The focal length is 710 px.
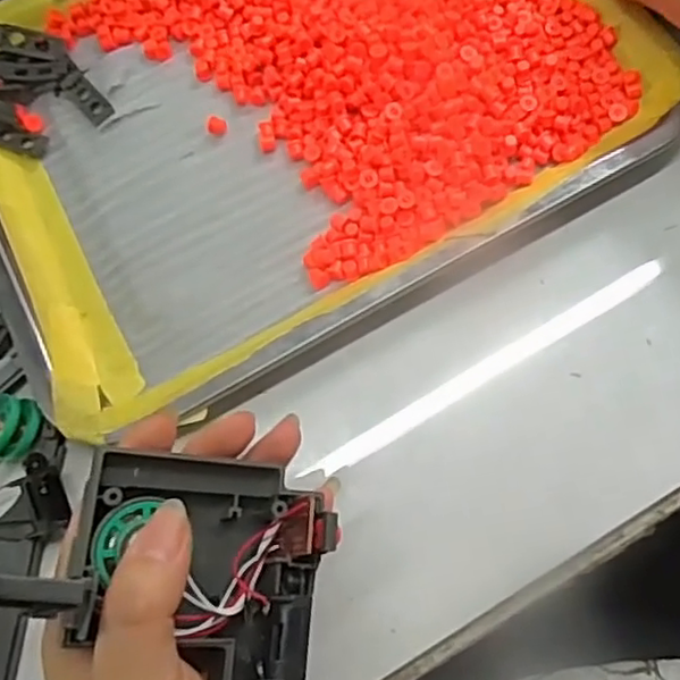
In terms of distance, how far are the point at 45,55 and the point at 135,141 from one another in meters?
0.07

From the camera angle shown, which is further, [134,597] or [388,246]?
[388,246]

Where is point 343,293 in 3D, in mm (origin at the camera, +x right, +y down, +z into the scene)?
(2, -22, 327)

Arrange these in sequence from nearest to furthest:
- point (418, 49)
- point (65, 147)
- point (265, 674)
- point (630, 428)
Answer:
point (265, 674) < point (630, 428) < point (418, 49) < point (65, 147)

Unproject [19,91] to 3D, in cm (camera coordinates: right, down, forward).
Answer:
(-17.2, -13.5, 39.5)

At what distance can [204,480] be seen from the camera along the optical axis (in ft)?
0.82

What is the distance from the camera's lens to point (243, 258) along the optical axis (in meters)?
0.36

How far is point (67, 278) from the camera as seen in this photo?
371mm

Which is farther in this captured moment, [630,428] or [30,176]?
[30,176]

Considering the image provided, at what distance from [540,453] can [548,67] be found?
195mm

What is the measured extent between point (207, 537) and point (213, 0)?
0.958 ft

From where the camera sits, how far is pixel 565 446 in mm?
319

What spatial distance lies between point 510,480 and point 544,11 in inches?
9.84

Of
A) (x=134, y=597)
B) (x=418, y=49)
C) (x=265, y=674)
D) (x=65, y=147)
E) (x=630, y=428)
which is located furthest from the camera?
(x=65, y=147)

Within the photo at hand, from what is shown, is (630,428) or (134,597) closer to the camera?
(134,597)

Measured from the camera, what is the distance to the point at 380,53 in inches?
13.90

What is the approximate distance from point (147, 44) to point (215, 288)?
151mm

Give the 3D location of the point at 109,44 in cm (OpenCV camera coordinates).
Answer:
(-12.8, -16.5, 40.3)

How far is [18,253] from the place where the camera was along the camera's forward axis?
14.43 inches

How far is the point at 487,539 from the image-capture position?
0.31 m

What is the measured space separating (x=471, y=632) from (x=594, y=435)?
0.333ft

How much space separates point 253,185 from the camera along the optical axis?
0.37 metres

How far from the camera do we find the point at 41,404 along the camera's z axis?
0.34m
